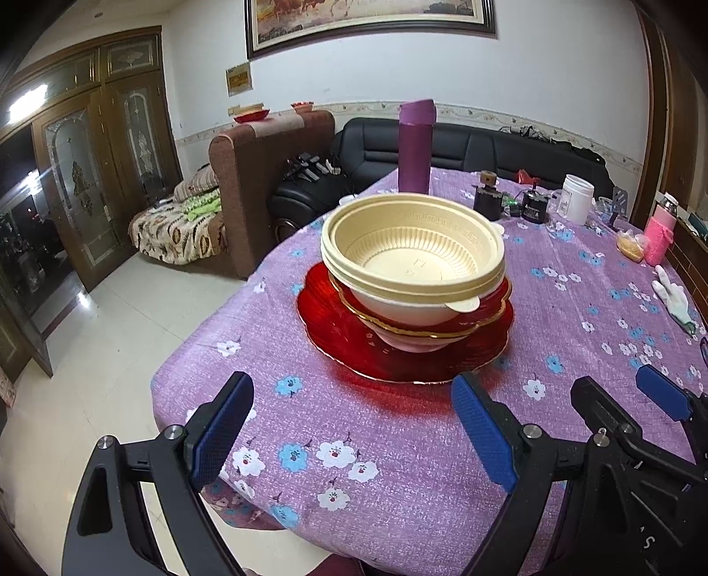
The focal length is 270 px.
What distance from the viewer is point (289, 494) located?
0.491 ft

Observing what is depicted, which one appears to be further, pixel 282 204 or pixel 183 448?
pixel 282 204

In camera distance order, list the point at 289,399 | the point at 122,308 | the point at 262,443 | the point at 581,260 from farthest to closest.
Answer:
1. the point at 122,308
2. the point at 581,260
3. the point at 289,399
4. the point at 262,443

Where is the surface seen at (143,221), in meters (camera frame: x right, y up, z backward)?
(-1.788, 0.652, -1.744)

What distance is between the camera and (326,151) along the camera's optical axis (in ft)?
5.533

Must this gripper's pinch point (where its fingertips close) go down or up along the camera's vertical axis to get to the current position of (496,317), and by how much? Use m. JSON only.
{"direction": "up", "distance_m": 0.021}

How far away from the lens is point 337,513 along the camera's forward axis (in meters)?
0.139

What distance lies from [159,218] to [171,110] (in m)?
1.617

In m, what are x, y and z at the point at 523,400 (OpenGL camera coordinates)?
(0.152, -0.091, -0.196)

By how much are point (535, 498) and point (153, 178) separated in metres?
3.423

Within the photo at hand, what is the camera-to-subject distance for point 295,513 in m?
0.141

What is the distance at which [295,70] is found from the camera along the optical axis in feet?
4.985

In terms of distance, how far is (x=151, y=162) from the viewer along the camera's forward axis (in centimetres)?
209.7

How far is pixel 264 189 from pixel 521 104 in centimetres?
167.8

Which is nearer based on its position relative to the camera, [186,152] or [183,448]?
[183,448]

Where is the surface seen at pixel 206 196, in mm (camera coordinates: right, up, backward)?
(-1095, 759, -1730)

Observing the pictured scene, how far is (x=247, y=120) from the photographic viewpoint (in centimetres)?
109.9

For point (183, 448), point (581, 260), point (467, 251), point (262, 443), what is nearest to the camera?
point (183, 448)

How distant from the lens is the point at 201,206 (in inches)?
64.18

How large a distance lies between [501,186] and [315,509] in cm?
78.6

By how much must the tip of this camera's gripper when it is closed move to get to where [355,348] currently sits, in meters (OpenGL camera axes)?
(0.003, -0.012, -0.119)

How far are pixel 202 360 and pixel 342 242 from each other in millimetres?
179

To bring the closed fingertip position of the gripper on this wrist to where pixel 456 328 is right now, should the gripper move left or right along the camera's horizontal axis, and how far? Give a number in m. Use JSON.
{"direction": "right", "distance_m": 0.073}

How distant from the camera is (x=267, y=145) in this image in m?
1.203

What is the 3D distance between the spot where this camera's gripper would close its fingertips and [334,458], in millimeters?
87

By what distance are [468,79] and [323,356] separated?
1.882 metres

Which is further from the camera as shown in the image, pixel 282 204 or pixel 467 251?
pixel 282 204
